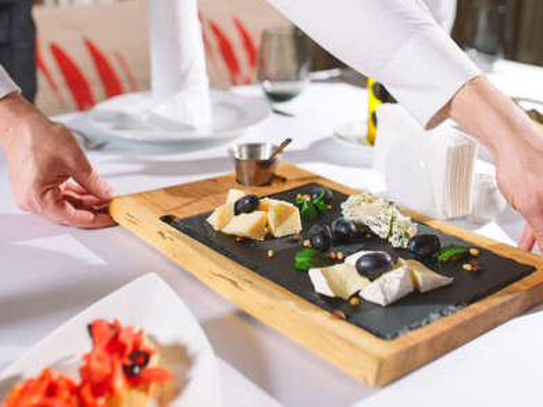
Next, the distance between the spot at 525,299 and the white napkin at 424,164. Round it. 9 inches.
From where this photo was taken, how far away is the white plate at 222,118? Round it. 54 inches.
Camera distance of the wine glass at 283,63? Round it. 56 inches.
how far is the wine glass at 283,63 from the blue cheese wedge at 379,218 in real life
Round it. 19 inches.
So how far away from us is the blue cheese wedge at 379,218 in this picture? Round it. 39 inches.
